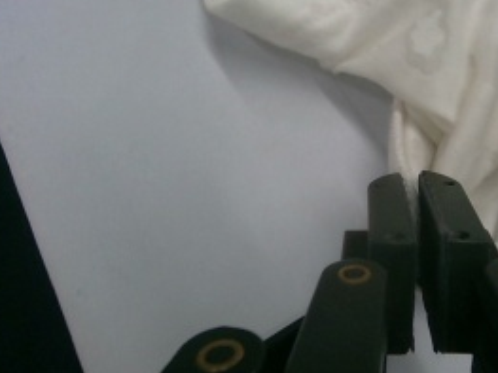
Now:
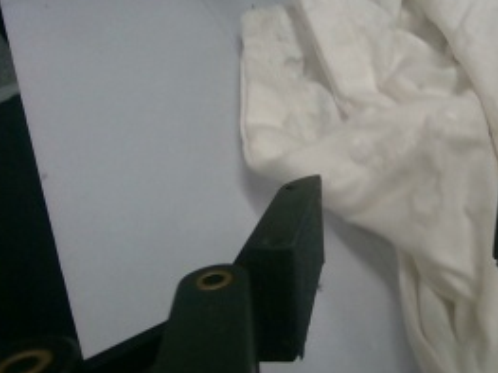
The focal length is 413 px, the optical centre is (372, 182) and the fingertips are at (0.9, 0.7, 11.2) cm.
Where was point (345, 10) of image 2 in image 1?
out of view
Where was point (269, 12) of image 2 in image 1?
out of view
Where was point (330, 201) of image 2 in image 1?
[312, 46]
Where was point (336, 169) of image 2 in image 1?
[317, 4]
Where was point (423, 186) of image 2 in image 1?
[424, 21]
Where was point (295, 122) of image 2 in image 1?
out of view
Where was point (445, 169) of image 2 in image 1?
[453, 0]
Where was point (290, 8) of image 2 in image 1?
out of view
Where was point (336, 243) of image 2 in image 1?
[319, 99]
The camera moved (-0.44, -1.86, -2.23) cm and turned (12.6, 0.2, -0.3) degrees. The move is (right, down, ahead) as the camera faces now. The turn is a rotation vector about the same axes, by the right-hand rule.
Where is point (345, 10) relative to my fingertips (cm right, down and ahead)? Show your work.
Same point in image 1: out of view, so can't triangulate
Estimated depth ≈ 20.5 cm
Right of the camera = (x − centre x) × depth ÷ focal length = (345 − 372) × 20.5 ÷ 413 = -1.3 cm
Down from the camera = (y − centre y) × depth ÷ focal length = (10 − 182) × 20.5 ÷ 413 = -8.5 cm
Offset = (right, down, depth) − fingertips = (-1.3, -8.5, 20.5) − (0.9, 0.7, 11.2) = (-2.2, -9.2, 9.3) cm
Between the fingers? no
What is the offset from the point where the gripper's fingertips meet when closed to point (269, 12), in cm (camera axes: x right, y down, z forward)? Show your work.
Same point in image 1: out of view, so can't triangulate
Estimated depth ≈ 23.6 cm
Right of the camera = (x − centre x) × depth ÷ focal length = (269 − 372) × 23.6 ÷ 413 = -5.9 cm
Down from the camera = (y − centre y) × depth ÷ focal length = (12 − 182) × 23.6 ÷ 413 = -9.7 cm
Offset = (right, down, depth) − fingertips = (-5.9, -9.7, 23.6) − (0.9, 0.7, 11.2) = (-6.8, -10.4, 12.4) cm
Between the fingers? no
